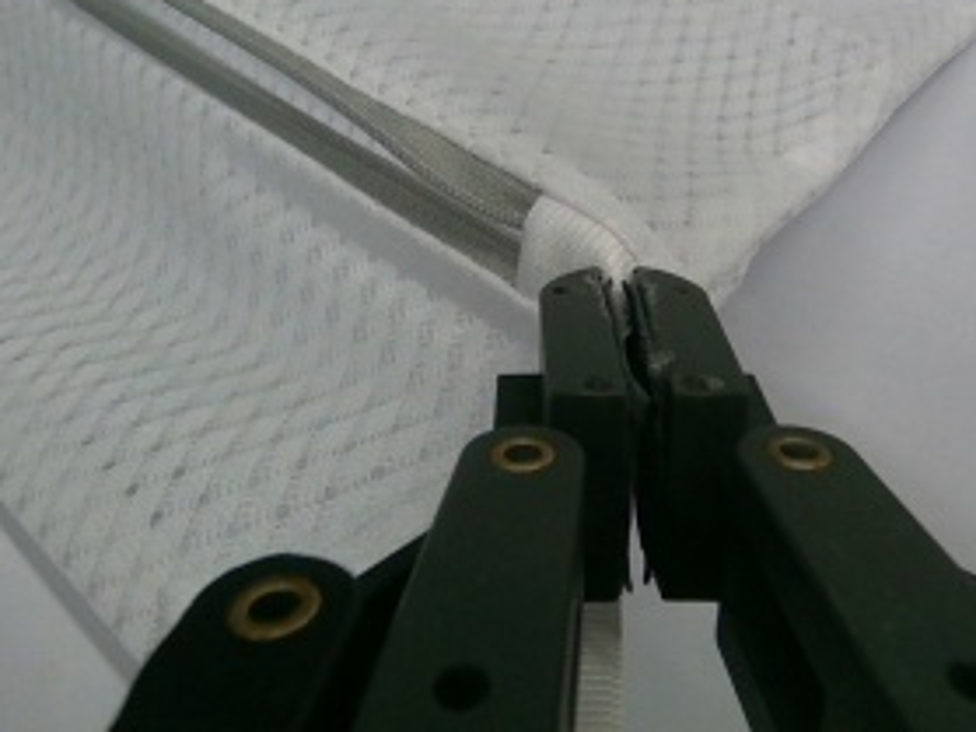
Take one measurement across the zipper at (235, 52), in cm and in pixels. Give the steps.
Physical span ≈ 1.6 cm
Edge pixels: (212, 93), (249, 30)
Apparent span = √((249 - 212)² + (93 - 30)²) = 73 px
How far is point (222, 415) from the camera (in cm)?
13.6
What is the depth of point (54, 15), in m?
0.18
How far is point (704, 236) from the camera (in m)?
0.15
